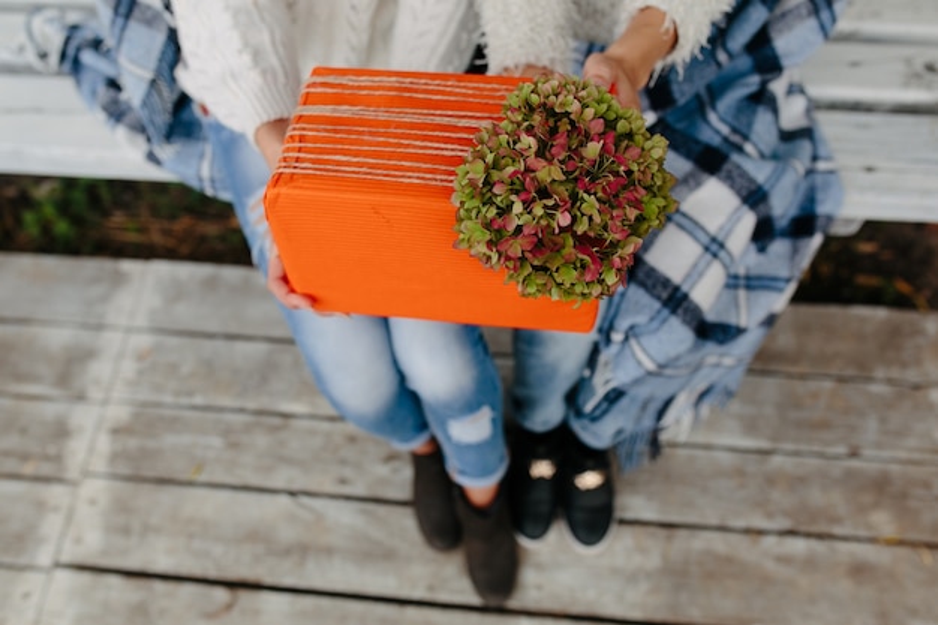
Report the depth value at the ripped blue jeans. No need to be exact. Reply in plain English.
Close to 1.3 meters.
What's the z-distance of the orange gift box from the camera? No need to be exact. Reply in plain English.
1.0 meters from the camera.
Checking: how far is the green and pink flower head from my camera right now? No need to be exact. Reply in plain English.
1.0 meters, roughly.
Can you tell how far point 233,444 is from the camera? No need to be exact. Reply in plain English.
Approximately 1.6 meters.
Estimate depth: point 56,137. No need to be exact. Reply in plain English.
Approximately 1.5 meters.
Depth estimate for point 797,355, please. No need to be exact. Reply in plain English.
I'd say 1.7 meters.
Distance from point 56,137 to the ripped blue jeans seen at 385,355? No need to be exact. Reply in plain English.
That's roughly 0.6 meters.
